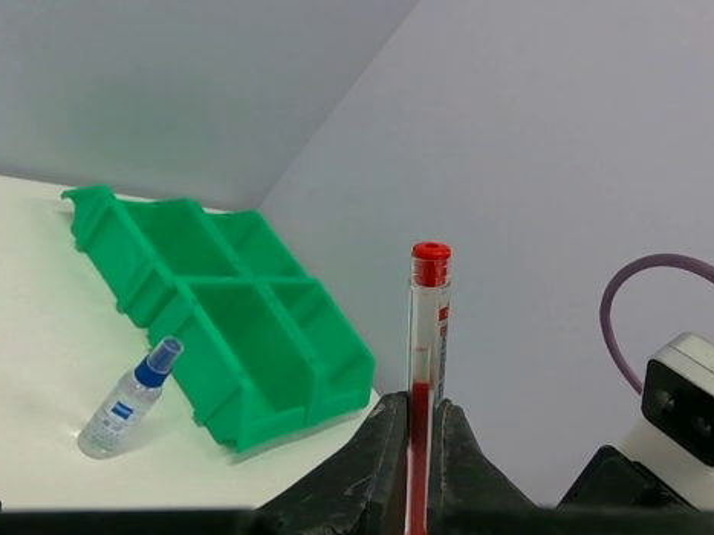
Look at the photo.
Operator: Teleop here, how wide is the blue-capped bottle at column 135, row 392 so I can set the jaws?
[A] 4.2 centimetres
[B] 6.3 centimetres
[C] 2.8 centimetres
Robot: C
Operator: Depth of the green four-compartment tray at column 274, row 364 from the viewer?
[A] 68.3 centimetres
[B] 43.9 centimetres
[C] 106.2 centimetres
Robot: A
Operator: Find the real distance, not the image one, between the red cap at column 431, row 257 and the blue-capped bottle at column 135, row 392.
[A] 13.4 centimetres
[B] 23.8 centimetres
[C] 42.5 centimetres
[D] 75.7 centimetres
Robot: C
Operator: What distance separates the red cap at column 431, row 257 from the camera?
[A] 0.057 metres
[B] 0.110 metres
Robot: B
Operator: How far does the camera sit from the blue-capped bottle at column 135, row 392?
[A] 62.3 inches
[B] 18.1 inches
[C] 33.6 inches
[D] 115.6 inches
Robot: B
